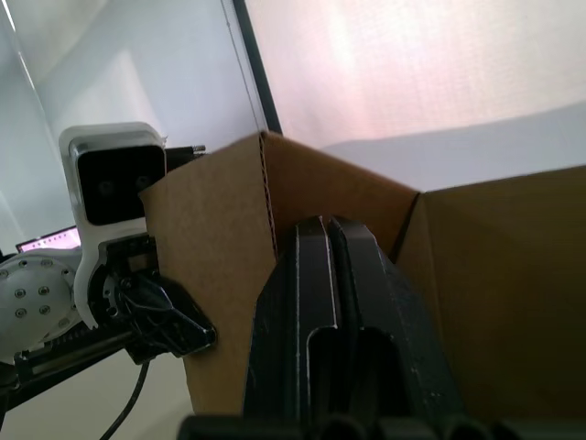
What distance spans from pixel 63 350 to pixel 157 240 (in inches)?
2.46

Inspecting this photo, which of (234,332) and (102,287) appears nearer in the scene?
(234,332)

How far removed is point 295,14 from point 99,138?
0.810 meters

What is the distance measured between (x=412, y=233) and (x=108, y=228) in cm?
14.2

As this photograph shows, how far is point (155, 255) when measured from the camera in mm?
173

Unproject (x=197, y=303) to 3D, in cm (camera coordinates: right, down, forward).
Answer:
(-3.6, 3.2, 13.3)

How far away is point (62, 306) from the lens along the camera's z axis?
21.3 centimetres

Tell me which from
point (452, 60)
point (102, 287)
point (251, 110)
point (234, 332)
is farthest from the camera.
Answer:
point (251, 110)

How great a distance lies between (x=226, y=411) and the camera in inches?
5.13

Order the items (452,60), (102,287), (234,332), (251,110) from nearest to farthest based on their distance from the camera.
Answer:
(234,332), (102,287), (452,60), (251,110)

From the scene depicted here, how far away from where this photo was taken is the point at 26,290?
206 millimetres

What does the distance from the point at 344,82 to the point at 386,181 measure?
76.3 cm

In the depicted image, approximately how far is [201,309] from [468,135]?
0.710 meters

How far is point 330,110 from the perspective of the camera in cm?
86.7

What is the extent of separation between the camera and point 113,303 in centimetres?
17.5

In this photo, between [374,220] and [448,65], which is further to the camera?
[448,65]

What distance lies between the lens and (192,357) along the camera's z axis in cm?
14.9

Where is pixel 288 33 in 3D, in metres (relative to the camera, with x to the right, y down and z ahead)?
(-0.011, -0.445, 0.859)

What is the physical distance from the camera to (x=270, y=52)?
35.49 inches

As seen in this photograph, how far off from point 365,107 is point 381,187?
29.21 inches

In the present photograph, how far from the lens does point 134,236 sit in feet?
0.576

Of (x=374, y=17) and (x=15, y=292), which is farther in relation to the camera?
(x=374, y=17)

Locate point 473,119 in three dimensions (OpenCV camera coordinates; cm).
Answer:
(34.7, -18.9, 68.2)
